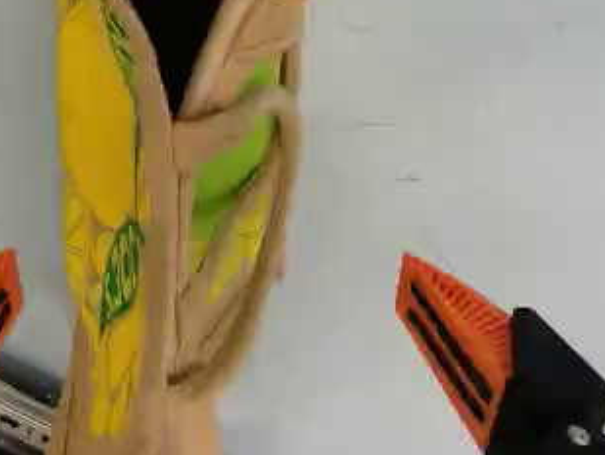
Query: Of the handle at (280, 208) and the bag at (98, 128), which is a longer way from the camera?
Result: handle
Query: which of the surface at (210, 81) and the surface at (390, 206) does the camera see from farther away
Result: surface at (390, 206)
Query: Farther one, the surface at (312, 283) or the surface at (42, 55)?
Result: surface at (312, 283)
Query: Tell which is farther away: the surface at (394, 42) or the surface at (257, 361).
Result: surface at (257, 361)
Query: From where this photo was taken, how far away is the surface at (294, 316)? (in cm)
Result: 58.4
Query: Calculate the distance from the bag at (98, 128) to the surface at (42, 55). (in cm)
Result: 15.7
